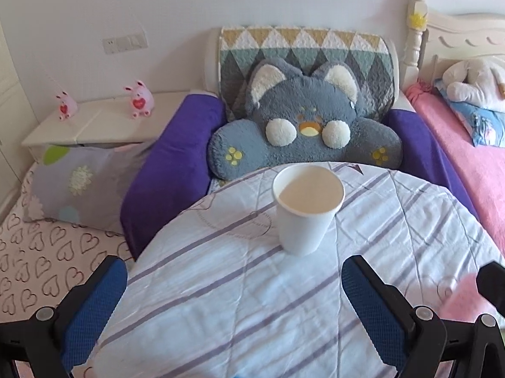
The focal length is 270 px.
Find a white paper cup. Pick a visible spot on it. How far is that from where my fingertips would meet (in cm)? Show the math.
Where the fingertips would meet: at (232, 251), depth ≈ 13.1 cm
White paper cup: at (308, 193), depth ≈ 27.9 cm
Ahead = object depth − fingertip depth = 27.9 − 13.1 = 14.8 cm
Right of the fingertips ≈ 8.2 cm
Down from the fingertips ≈ -2.3 cm
Distance = √(ahead² + right² + down²) = √(14.8² + 8.2² + (-2.3)²) = 17.1 cm
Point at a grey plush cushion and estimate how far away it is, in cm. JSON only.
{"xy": [79, 185], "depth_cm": 89.1}
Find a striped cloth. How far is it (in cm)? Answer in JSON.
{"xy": [215, 305], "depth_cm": 26.4}
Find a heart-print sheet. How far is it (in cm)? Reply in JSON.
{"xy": [31, 264], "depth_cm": 78.4}
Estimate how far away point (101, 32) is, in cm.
105.9
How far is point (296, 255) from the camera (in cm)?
29.9
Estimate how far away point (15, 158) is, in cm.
134.8
